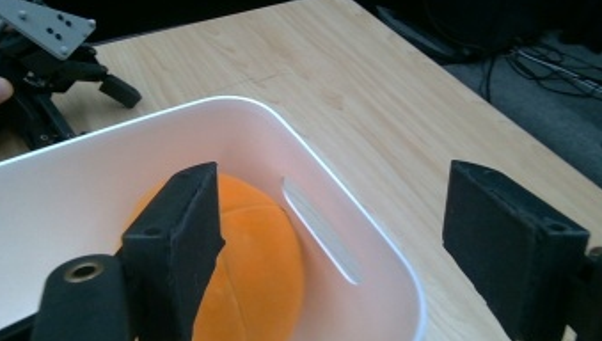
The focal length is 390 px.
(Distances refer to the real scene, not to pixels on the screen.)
<question>What distance separates the point at 84,238 from the point at 515,126?</question>
<answer>About 47.5 cm</answer>
<question>Check whether the distance from the camera to the point at 238,43 is below 100 cm. Reply YES or NO.</question>
<answer>YES</answer>
<question>I need to know: is the point at 84,238 nearer the camera than the point at 32,29 is? Reply YES or NO.</question>
<answer>YES</answer>
<question>distance camera the point at 526,237</question>
<answer>About 7.0 cm</answer>
<question>What distance separates the point at 515,126 from the camera?</question>
<answer>About 47.6 cm</answer>
<question>Can you tell me whether the point at 196,59 or the point at 95,126 is closer to the camera?</question>
<answer>The point at 95,126</answer>
<question>Please give distance of the point at 95,126 from the point at 196,59.</question>
<answer>About 15.6 cm</answer>
